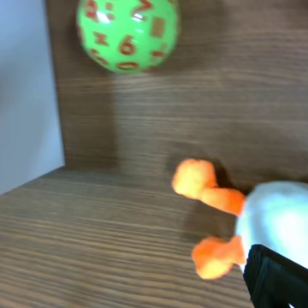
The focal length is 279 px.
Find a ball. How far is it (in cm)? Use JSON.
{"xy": [127, 35], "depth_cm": 15.9}
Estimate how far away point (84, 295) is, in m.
0.292
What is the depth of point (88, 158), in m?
0.256
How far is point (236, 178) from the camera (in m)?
0.211
